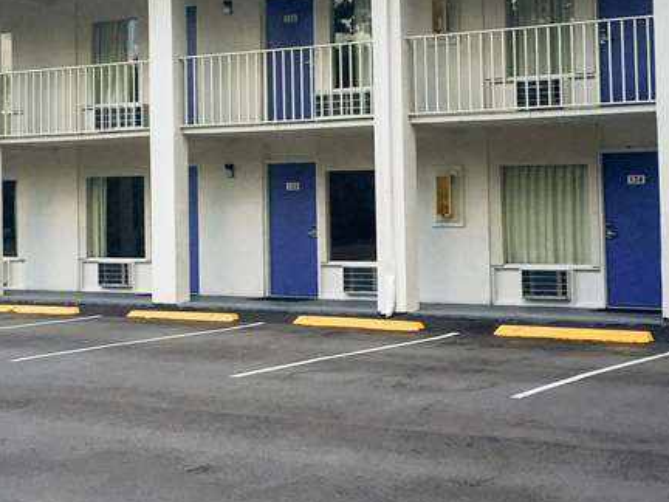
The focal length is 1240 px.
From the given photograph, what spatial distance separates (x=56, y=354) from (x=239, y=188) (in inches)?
258

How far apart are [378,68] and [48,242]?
27.5 ft

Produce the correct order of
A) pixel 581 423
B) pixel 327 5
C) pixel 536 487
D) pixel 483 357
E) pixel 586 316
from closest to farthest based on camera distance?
pixel 536 487 → pixel 581 423 → pixel 483 357 → pixel 586 316 → pixel 327 5

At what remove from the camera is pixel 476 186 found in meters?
18.4

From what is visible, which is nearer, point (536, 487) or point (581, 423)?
point (536, 487)

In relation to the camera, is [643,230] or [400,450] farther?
[643,230]

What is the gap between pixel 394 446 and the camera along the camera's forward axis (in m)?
9.25

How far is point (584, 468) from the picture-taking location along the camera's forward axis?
27.9 ft

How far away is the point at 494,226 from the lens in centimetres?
1823

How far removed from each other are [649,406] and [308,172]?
994 cm

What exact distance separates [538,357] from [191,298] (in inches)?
311

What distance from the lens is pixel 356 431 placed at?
9811 millimetres

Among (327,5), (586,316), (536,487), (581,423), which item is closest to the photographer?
(536,487)

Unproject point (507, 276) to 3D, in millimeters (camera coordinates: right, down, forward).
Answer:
(2483, 351, 18199)

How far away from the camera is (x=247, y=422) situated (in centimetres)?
1024

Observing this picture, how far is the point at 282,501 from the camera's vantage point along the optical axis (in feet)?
25.6

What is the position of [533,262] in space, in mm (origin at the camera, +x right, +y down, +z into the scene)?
(2841, 148, 18061)

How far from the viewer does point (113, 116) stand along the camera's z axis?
20.9 m

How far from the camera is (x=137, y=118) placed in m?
20.7

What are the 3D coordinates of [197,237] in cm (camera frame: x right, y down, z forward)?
(-231, -23, 2074)

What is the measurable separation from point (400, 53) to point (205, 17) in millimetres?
4968

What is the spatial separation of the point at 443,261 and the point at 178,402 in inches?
318
